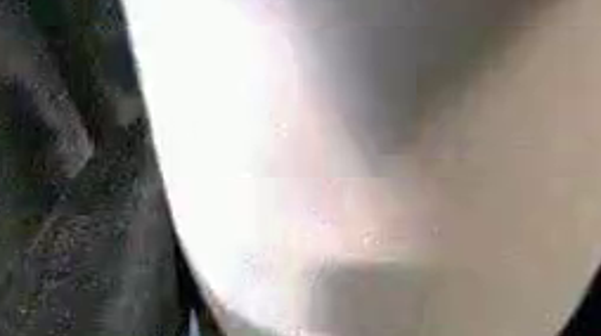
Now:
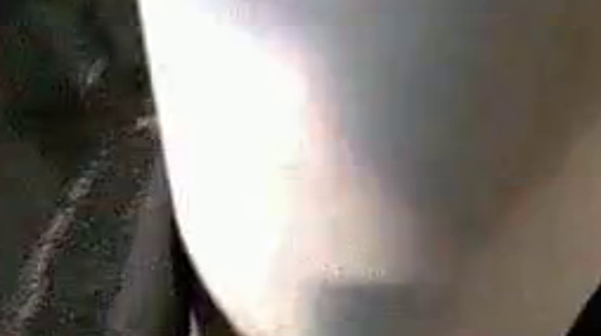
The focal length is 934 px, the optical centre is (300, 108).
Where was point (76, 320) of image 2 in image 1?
on the gripper
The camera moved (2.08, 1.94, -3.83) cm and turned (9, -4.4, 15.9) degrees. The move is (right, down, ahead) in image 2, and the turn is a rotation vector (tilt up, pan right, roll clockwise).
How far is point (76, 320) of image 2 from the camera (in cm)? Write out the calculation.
In image 1: it moves with the camera, so can't triangulate
Depth by eye ≈ 7.2 cm
